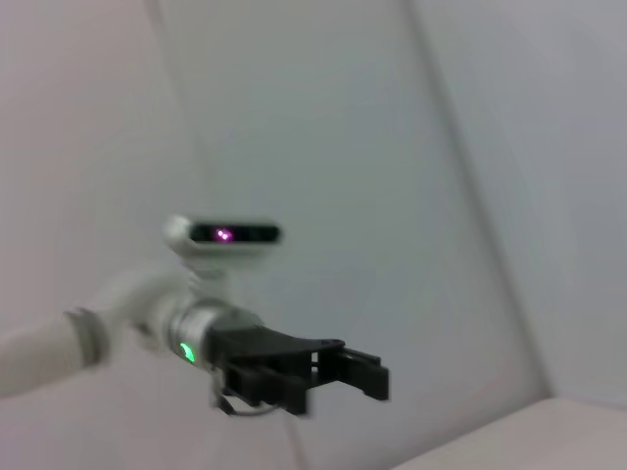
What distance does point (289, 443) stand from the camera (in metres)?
0.86

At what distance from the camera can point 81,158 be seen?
2.808 ft

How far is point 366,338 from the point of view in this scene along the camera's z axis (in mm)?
908

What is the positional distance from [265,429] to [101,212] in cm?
39.0

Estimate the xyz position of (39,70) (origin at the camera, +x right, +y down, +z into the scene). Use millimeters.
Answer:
(-403, -238, 860)

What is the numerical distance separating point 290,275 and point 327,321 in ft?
0.29

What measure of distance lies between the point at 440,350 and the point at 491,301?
11.3 centimetres

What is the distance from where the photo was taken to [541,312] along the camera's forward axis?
85.8 centimetres

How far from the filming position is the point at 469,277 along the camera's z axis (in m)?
0.95

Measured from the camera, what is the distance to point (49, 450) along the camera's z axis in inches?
31.00

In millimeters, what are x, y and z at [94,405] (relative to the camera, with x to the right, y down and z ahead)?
(-306, 230, 812)

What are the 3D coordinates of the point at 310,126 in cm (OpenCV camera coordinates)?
(-1.6, -17.0, 92.0)

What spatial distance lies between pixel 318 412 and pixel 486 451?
239 mm

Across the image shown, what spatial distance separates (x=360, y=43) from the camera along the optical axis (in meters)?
0.94

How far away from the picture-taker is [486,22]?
32.49 inches

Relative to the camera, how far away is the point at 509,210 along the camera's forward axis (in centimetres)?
87.2

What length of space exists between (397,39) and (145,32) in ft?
1.27

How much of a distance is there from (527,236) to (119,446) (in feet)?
2.08
